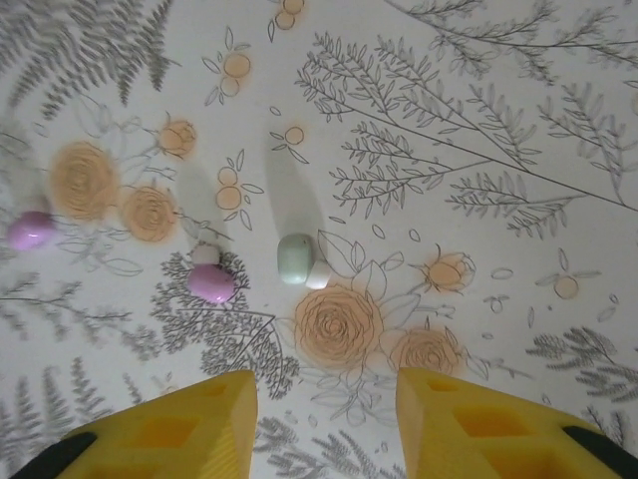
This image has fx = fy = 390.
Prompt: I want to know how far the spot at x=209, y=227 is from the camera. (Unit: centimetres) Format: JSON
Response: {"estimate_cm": 18.6}

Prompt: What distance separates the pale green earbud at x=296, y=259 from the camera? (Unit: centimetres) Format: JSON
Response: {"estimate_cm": 16.7}

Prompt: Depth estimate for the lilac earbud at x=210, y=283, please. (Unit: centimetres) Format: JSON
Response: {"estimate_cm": 17.4}

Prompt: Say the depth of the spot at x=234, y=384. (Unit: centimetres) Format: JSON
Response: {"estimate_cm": 8.1}

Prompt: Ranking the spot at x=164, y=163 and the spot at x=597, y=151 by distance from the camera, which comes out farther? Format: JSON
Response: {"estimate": "spot at x=164, y=163"}

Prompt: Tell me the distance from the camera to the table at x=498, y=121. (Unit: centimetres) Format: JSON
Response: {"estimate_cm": 16.1}

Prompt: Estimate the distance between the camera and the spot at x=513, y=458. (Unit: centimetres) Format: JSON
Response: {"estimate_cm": 5.8}

